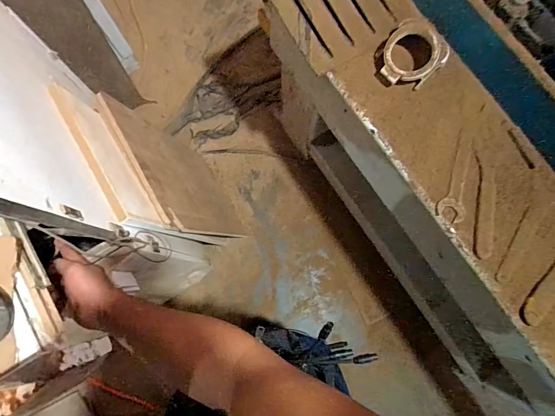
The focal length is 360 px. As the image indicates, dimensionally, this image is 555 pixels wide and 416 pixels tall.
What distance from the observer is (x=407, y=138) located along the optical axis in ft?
2.574

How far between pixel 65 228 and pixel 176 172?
0.615 m

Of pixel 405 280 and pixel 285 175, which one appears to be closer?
pixel 405 280

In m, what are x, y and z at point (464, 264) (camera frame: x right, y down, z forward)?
(0.400, 0.122, 0.768)

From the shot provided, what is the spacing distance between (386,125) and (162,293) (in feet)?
3.011

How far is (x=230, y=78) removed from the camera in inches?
62.23

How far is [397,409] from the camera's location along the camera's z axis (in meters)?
1.489

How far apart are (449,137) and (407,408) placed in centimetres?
118.7

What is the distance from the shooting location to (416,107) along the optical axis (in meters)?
0.795

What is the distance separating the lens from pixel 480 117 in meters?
0.766

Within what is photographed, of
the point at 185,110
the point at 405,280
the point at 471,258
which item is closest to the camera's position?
the point at 471,258

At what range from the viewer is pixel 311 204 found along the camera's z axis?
5.029 feet

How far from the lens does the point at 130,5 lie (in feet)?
5.373

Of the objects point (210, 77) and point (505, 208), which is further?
point (210, 77)

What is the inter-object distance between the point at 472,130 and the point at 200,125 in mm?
1093

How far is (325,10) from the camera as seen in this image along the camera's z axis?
81.4 cm

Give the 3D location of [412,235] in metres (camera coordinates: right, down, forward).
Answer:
(0.341, 0.071, 0.908)

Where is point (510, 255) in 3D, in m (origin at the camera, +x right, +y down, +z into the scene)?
(0.468, 0.095, 0.720)

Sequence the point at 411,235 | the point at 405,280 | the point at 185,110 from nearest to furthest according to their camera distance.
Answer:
the point at 411,235 → the point at 405,280 → the point at 185,110

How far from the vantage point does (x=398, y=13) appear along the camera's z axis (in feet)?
2.703

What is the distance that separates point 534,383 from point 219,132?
131.5cm

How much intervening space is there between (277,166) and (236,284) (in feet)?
1.714
